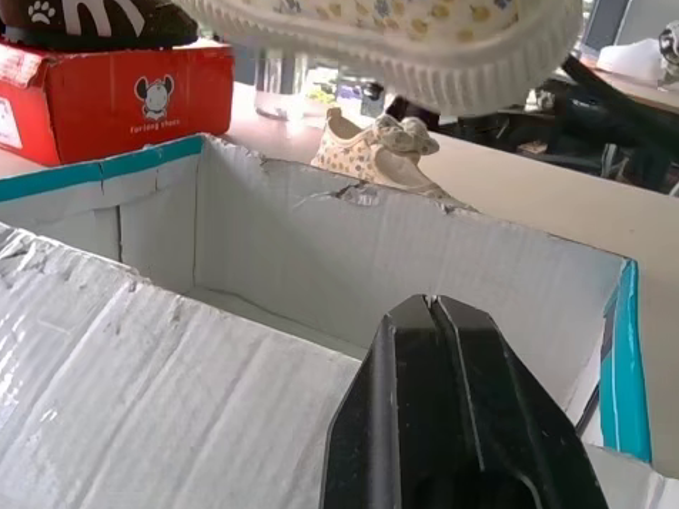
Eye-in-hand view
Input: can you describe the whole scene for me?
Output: an open white cardboard box with teal edges sits on a pale table, with a black gripper in front of it. a light patterned shoe hangs in at the top of the view, and a similar one rests on the table behind the box. there's also a red box at the left with something dark on top, and a cluttered room in the background.
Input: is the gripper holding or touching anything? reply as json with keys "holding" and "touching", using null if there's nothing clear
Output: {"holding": null, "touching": null}
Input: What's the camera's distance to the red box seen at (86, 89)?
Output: It's roughly 45.7 cm from the lens.
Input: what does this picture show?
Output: it shows a black gripper by an open, empty-looking cardboard box, with small patterned shoes and a red shoe box around it.
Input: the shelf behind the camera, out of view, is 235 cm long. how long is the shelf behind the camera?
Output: the shelf is 235 cm long.
